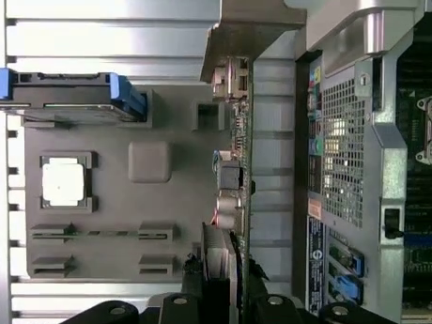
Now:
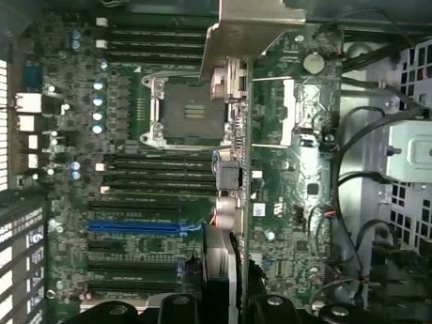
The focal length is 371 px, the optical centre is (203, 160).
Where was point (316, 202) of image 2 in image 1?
out of view
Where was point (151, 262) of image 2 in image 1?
[424, 272]
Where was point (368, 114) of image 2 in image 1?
out of view
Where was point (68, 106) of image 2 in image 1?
hidden
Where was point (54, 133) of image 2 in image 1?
hidden
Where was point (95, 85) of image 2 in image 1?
hidden
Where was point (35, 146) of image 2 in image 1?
[328, 168]
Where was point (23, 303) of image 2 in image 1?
hidden
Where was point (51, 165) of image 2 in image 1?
hidden
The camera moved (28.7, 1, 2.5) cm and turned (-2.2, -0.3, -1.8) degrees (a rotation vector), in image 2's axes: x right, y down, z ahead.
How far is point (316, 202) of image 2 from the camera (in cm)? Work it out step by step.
Same point in image 1: out of view, so can't triangulate
Depth ≈ 37.1 cm
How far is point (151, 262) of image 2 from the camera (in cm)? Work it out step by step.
Same point in image 1: (424, 272)
Lens distortion: small
With the camera's turn undone = (424, 272) rotated by (2.2, 0.3, 1.8) degrees = (421, 264)
Disparity in x = 421 - 151 = 270 px
Pixels from centre = 421 - 203 = 218 px
Depth = (focal length · move right - pixels from centre · move ahead) / disparity = (371 · 28.7 - 218 · 2.5) / 270 = (10647.7 - 545) / 270 = 10102.7 / 270 = 37.4 cm
